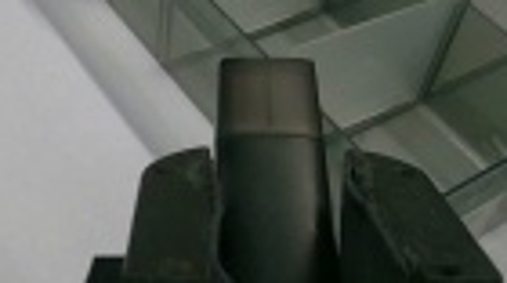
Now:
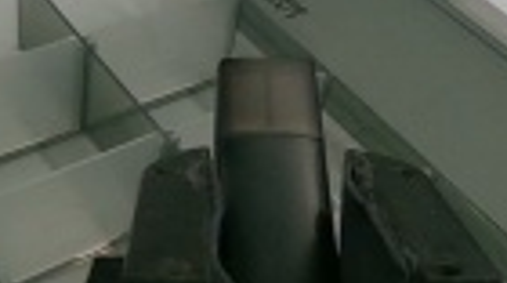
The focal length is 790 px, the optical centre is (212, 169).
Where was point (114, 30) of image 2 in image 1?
out of view
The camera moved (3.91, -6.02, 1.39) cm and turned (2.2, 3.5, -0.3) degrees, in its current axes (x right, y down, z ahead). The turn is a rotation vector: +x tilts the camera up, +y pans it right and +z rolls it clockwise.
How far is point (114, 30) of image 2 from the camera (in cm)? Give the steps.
In image 1: out of view, so can't triangulate
Depth by eye: about 25.6 cm
